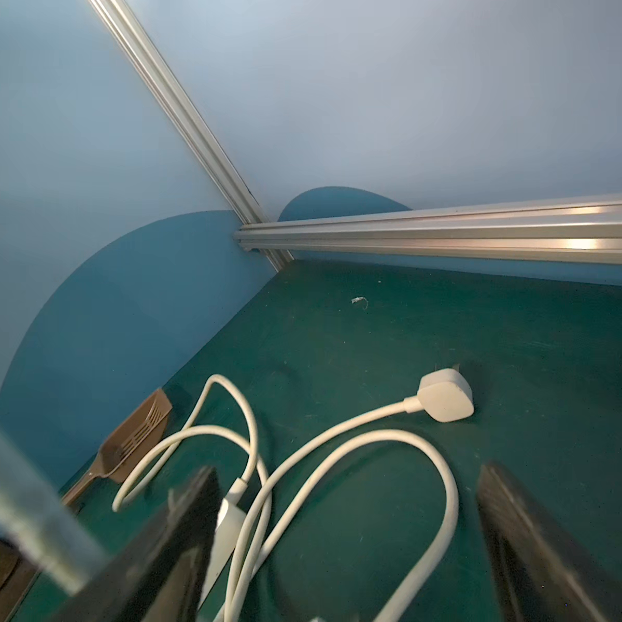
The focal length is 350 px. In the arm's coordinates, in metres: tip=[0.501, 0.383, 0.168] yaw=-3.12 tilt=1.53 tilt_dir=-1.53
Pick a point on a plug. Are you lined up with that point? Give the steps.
Plug: at (442, 396)
Going straight down, the gripper lands: below the image
Error right in the image ≈ 0.022 m
Error up in the image ≈ 0.130 m
Image right, in the arm's axes = (cos(yaw), sin(yaw)) = (cos(-3.12), sin(-3.12)) = (-1.000, -0.022)
Image up, in the arm's axes = (-sin(yaw), cos(yaw)) = (0.022, -1.000)
Move = error right × image right + error up × image up = 0.022 × (-1.000, -0.022) + 0.130 × (0.022, -1.000) = (-0.019, -0.130) m
Target = tip + move = (0.501, 0.383) + (-0.019, -0.130) = (0.482, 0.253) m
Distance to move = √((-0.019)² + (-0.130)²) = 0.131 m
Lined up (within 0.02 m)? 0.131 ≥ 0.02, so no
